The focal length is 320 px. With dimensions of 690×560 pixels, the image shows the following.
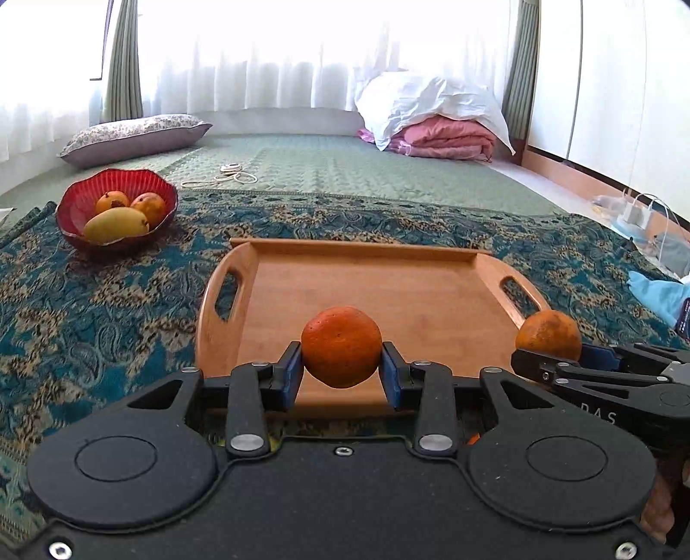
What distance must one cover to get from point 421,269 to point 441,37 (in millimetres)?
1655

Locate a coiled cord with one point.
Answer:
(231,172)

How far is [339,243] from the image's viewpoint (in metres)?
0.427

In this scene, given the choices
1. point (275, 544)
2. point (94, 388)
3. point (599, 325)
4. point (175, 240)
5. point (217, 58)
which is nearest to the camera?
point (275, 544)

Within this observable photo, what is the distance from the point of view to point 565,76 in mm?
1070

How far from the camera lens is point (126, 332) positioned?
0.271 meters

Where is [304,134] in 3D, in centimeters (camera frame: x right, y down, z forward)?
(-20.6, -73.5, 160.5)

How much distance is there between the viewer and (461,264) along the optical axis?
0.447 metres

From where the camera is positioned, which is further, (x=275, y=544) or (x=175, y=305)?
(x=175, y=305)

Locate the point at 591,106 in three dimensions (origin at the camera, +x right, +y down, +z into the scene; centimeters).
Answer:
(110.2, -73.4, 95.8)

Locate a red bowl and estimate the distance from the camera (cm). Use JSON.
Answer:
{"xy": [71, 207], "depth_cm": 37.4}

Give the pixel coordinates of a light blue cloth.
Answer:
[656,293]

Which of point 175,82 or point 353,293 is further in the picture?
point 175,82

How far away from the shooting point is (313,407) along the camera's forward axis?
212 millimetres

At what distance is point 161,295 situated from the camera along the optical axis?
1.069ft

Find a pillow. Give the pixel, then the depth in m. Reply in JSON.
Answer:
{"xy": [134, 134], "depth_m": 1.001}

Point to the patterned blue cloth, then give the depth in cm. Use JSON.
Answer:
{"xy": [108, 302], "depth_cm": 30.4}

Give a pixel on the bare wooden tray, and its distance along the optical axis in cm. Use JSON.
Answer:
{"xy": [388, 293], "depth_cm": 36.5}

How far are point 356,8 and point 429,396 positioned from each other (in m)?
1.820

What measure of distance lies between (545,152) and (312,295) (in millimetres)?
1664

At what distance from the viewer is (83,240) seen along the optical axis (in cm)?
33.9

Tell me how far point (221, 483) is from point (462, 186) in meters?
1.024

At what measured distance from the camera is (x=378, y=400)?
21.5 cm
